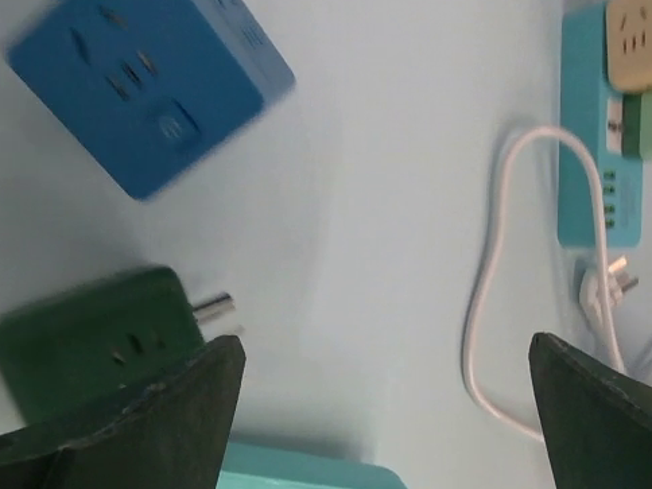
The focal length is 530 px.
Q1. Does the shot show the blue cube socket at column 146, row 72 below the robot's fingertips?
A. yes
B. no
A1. B

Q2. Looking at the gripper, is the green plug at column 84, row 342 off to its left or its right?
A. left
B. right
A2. A

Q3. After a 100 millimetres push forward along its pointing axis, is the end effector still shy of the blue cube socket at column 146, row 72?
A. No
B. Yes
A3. A

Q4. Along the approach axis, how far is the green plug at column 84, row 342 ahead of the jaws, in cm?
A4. 0.7 centimetres

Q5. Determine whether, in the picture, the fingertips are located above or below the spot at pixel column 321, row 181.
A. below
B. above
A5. A

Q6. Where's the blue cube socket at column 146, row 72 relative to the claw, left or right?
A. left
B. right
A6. A

